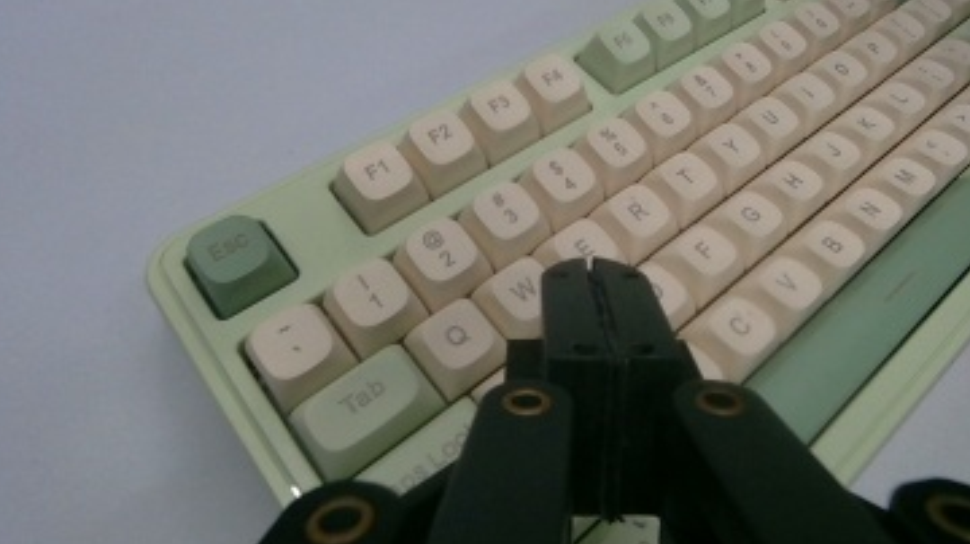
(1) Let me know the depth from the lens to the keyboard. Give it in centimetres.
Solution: 17.7
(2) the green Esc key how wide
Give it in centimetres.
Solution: 1.9
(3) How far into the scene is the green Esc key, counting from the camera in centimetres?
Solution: 12.7
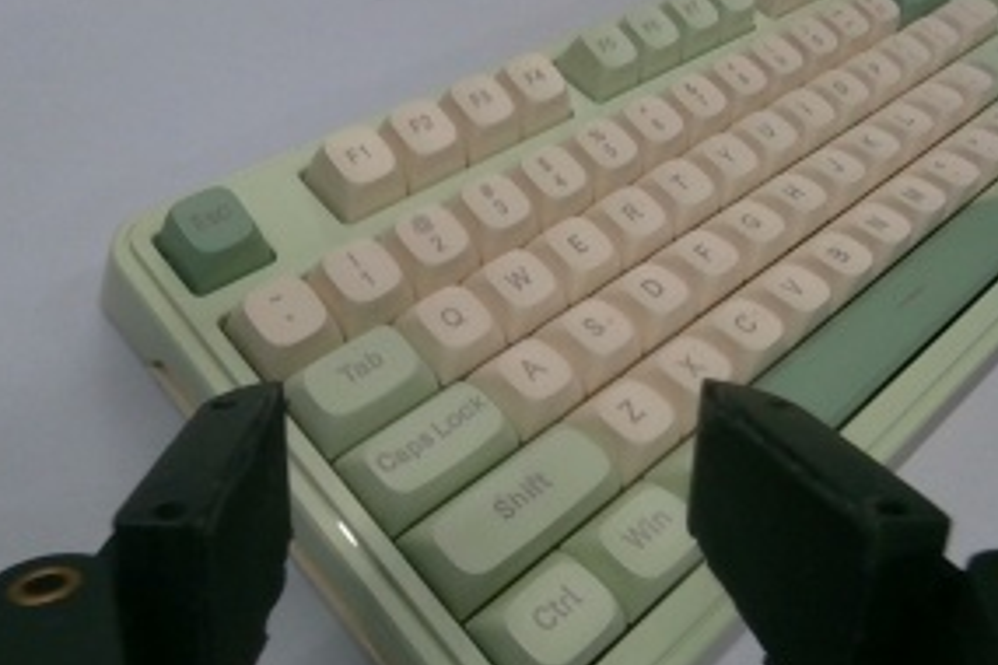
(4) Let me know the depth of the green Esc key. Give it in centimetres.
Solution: 15.4
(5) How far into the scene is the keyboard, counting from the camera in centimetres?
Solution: 19.2
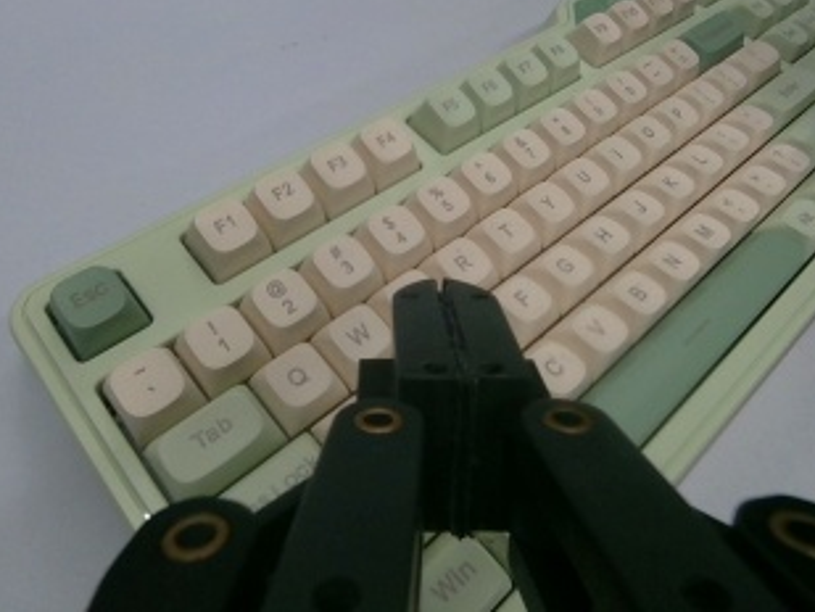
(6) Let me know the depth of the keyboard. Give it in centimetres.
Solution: 19.1
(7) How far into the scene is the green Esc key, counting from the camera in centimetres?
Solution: 13.5
